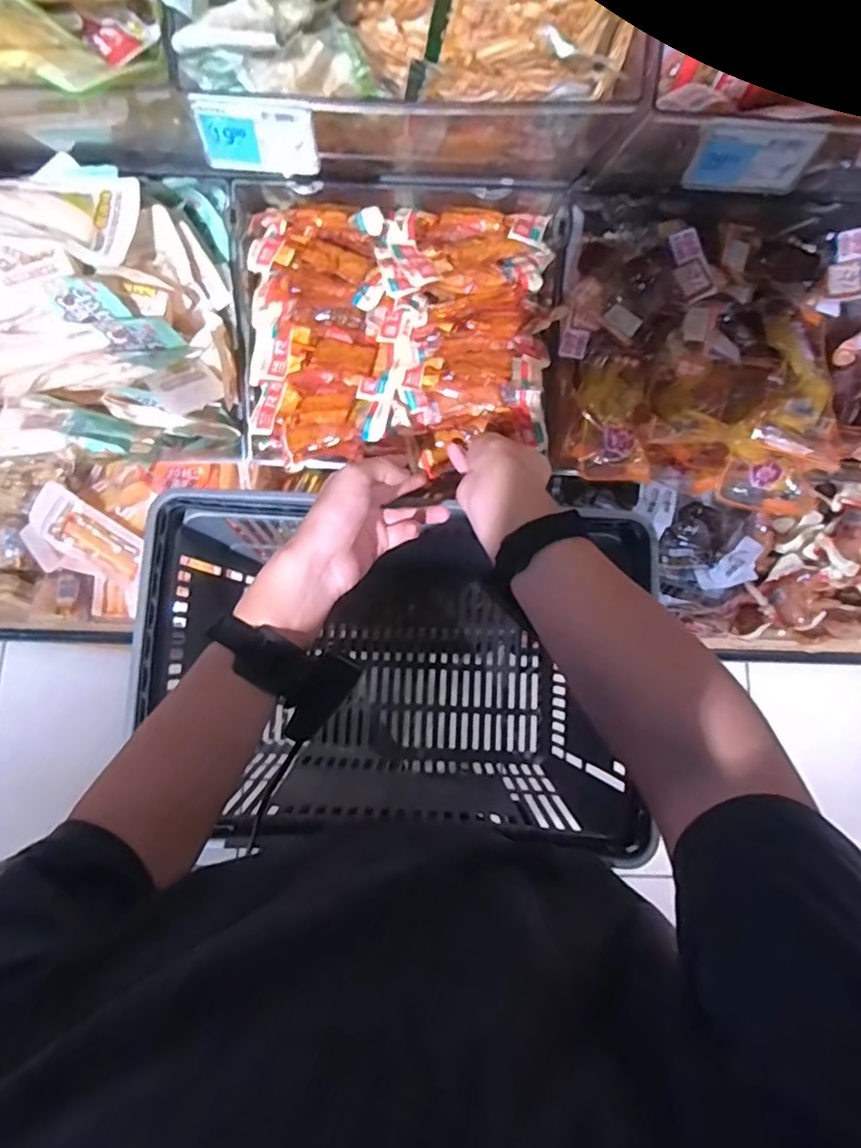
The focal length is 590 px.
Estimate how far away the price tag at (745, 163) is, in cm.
40.5
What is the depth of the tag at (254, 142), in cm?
40.1
